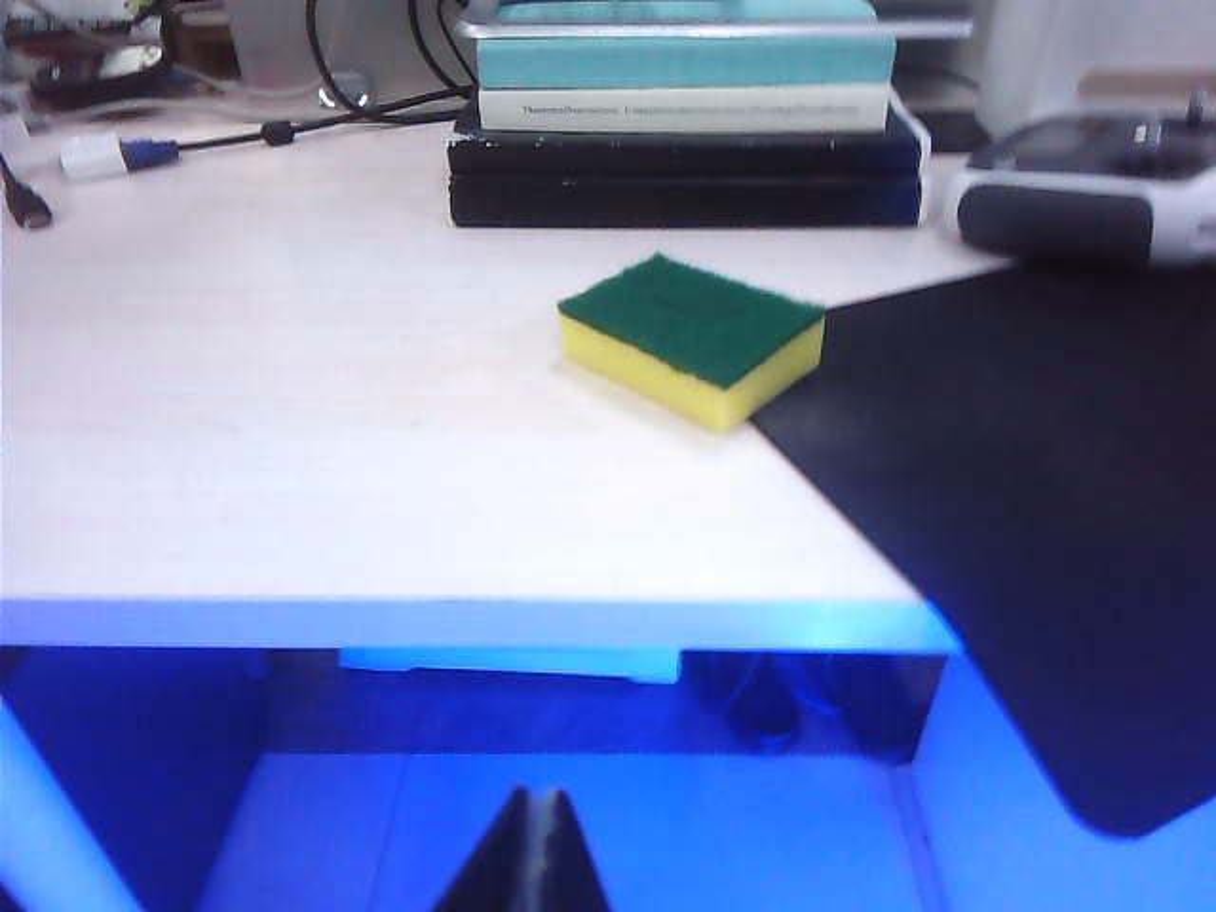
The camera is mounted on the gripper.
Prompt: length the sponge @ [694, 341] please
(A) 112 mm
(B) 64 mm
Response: A

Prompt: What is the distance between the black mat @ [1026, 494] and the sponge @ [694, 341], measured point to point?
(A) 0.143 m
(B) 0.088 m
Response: A

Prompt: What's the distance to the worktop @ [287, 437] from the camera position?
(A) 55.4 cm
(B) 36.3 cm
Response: B

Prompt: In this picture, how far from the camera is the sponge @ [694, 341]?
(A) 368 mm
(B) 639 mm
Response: A

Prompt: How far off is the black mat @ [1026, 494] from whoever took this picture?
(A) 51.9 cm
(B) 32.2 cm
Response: B

